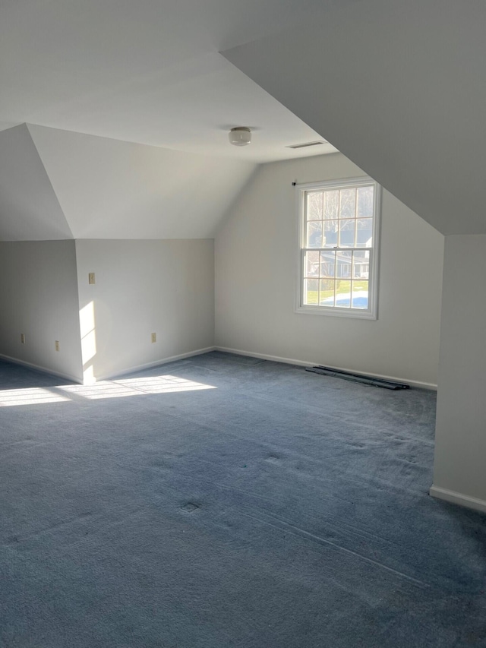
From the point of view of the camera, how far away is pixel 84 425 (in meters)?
4.05

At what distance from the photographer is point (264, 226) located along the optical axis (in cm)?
594

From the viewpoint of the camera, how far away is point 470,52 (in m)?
1.67

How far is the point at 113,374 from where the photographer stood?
18.0 ft

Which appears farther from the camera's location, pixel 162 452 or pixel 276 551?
pixel 162 452

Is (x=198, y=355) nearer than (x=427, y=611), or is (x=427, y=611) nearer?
(x=427, y=611)

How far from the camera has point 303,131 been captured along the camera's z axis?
4.12 meters

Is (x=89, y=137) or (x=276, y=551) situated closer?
(x=276, y=551)

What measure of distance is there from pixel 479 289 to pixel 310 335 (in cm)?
311

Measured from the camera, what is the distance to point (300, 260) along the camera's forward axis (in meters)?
5.68

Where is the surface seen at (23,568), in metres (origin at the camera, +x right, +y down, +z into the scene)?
(-1.02, 1.13, 2.31)

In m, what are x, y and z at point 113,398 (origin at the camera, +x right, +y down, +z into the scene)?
(-1.23, 0.71, 4.75)

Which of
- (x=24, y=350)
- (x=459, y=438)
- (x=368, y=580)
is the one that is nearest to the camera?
(x=368, y=580)

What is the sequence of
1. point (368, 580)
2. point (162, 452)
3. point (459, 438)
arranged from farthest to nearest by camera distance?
point (162, 452), point (459, 438), point (368, 580)

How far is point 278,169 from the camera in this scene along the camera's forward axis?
225 inches

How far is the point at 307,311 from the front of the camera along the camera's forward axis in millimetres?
5707

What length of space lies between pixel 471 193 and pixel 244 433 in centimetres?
235

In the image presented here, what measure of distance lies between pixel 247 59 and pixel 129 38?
0.54 m

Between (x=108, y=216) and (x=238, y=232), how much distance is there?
1.78 metres

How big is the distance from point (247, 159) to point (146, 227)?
53.1 inches

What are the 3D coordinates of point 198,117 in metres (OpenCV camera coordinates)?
(-0.32, -1.50, 3.62)

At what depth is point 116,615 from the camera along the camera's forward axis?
6.63 ft

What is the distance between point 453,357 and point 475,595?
47.1 inches
